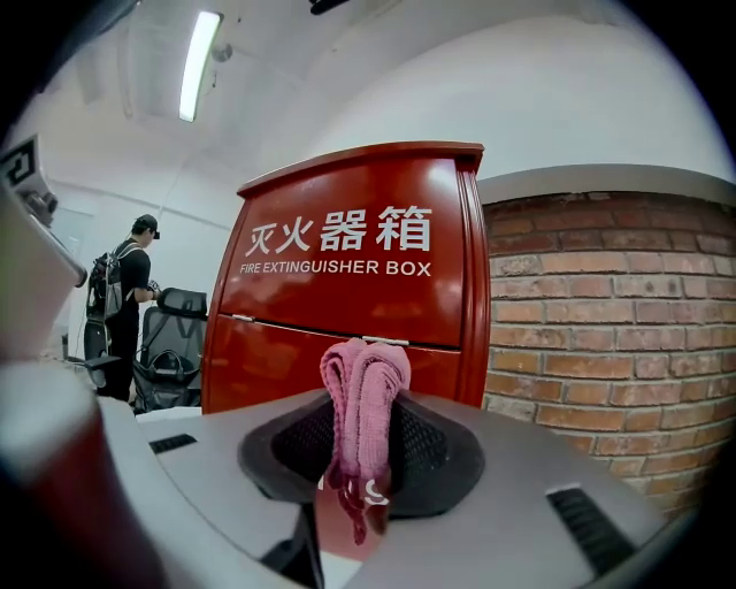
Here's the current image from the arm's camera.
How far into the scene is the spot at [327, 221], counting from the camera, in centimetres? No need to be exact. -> 17 cm.
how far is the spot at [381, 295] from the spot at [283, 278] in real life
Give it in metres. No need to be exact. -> 0.10 m.
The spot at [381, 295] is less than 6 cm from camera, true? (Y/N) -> N.
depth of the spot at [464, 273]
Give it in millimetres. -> 126 mm.
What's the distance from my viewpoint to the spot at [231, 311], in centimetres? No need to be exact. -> 19 cm.
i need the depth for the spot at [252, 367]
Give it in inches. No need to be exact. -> 6 in.
